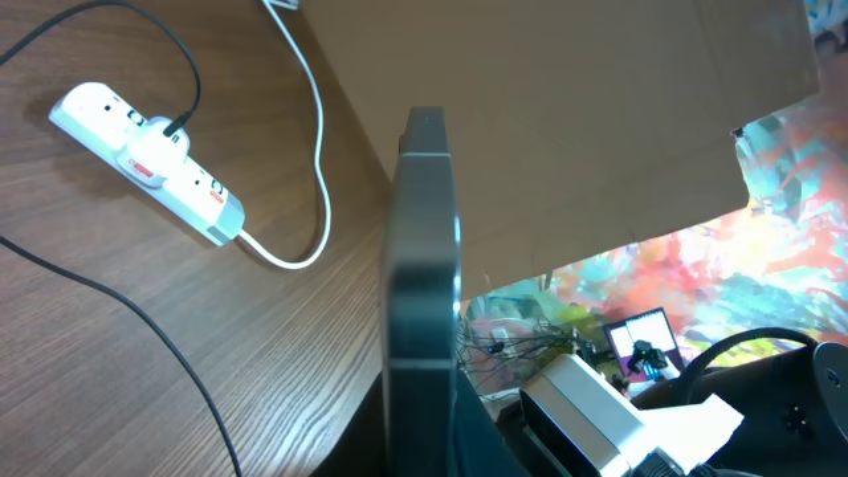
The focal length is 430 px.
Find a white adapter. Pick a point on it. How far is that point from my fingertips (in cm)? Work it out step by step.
Where the fingertips would meet: pixel (420, 391), depth ≈ 9.5 cm
White adapter: pixel (96, 117), depth ≈ 40.7 cm
Forward = object depth - fingertip depth = 40.7 - 9.5 = 31.2 cm
Right of the fingertips ≈ -31.4 cm
Down from the fingertips ≈ -15.1 cm
Straight-line distance = sqrt(forward^2 + right^2 + down^2) = sqrt(31.2^2 + (-31.4)^2 + (-15.1)^2) = 46.8 cm
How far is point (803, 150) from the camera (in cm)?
185.3
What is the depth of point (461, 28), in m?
0.81
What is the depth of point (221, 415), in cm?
44.4
